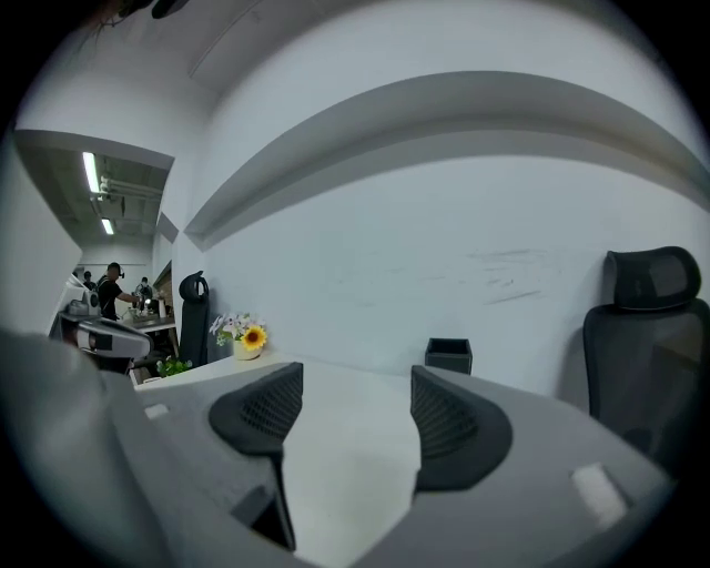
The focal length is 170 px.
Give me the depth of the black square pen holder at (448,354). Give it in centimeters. 27
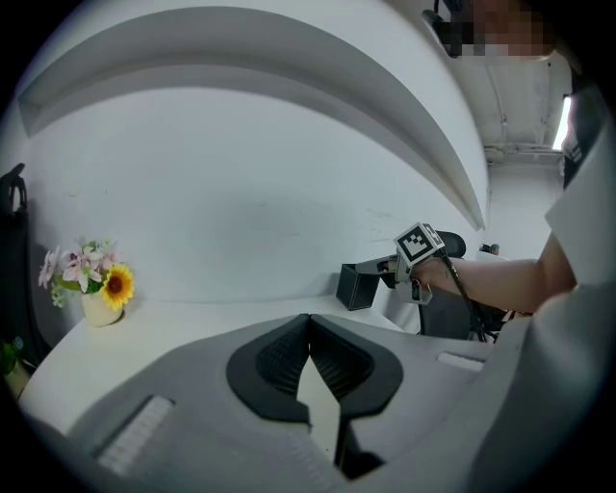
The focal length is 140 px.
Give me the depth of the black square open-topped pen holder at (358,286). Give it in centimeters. 38
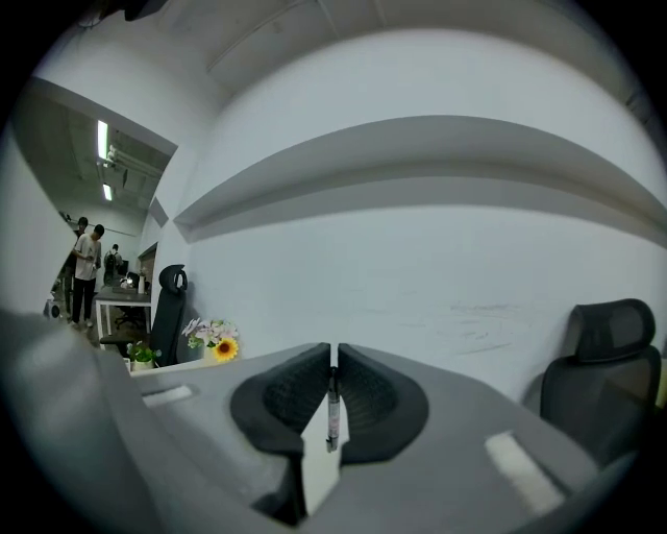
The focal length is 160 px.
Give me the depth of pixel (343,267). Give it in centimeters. 43
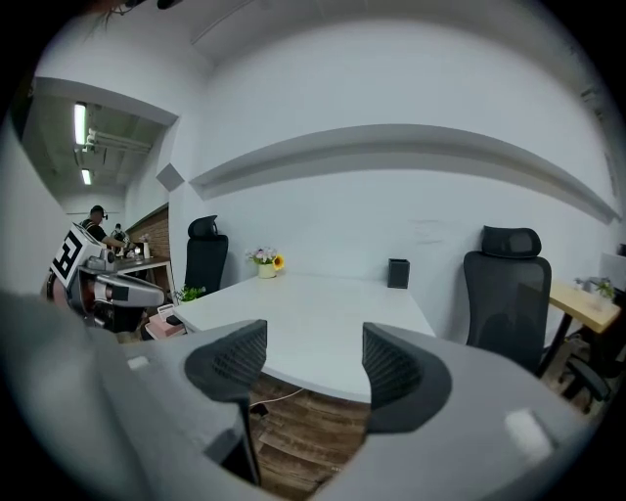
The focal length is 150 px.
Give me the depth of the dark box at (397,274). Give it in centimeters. 57
